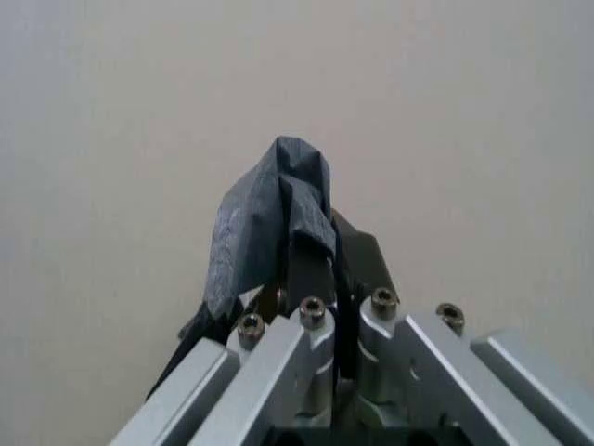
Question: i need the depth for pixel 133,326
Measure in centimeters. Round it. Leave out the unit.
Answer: 38

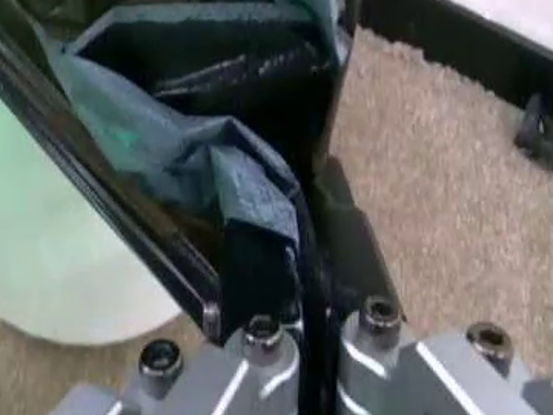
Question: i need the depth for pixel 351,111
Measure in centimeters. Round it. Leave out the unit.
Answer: 46

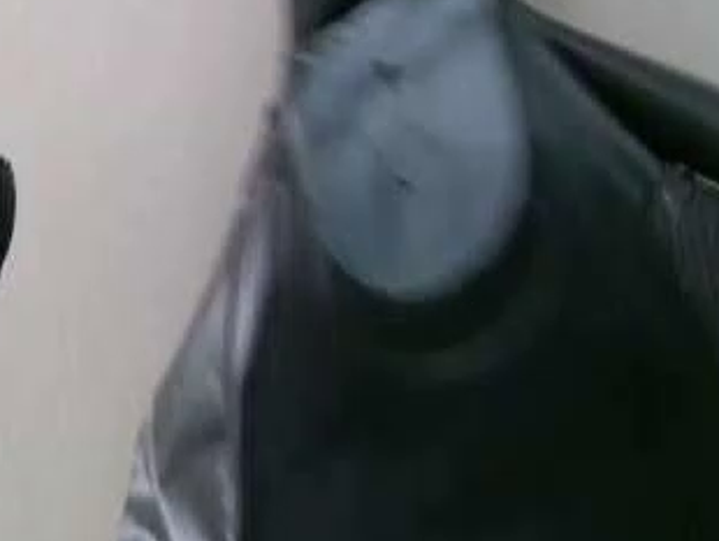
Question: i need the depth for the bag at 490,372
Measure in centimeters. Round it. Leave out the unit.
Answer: 20

